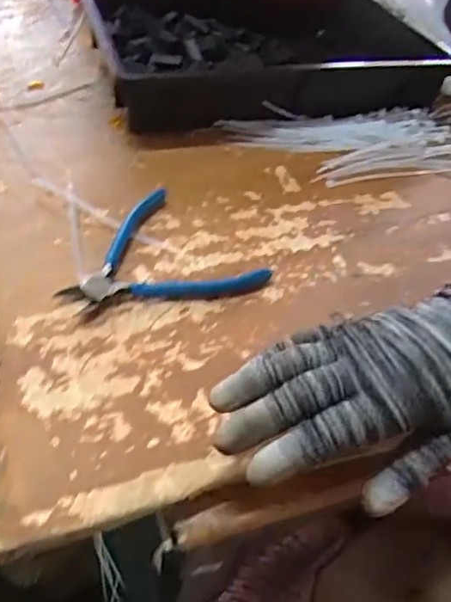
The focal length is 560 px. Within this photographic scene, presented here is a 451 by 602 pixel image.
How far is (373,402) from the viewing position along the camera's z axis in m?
0.276

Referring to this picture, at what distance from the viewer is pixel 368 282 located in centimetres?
43.8

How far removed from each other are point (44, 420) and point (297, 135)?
1.267ft

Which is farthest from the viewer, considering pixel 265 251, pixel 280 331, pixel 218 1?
pixel 218 1

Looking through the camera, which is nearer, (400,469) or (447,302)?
(400,469)

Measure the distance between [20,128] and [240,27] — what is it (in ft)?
1.060

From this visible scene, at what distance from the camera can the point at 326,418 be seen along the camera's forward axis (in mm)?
277

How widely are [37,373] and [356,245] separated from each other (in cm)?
27.1

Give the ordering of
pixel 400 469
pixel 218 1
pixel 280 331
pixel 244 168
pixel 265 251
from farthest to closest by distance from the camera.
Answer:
pixel 218 1 > pixel 244 168 > pixel 265 251 > pixel 280 331 > pixel 400 469

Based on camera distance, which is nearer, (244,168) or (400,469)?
(400,469)

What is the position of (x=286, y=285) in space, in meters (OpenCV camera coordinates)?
(0.045, -0.011, 0.423)

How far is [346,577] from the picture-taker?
16.80 inches

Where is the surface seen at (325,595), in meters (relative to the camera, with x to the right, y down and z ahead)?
(0.073, 0.216, 0.413)

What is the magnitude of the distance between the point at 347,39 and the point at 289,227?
15.31 inches

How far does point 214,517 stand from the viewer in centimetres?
30.5

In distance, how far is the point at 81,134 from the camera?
542mm

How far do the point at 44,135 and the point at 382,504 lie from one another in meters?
0.439

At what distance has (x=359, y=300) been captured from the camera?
16.65 inches

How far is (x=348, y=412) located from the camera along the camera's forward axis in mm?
277

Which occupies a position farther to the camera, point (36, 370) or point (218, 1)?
point (218, 1)

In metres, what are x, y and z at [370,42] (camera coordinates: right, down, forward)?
(0.183, -0.326, 0.729)

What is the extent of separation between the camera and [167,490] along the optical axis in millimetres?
299

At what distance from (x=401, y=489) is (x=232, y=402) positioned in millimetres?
93
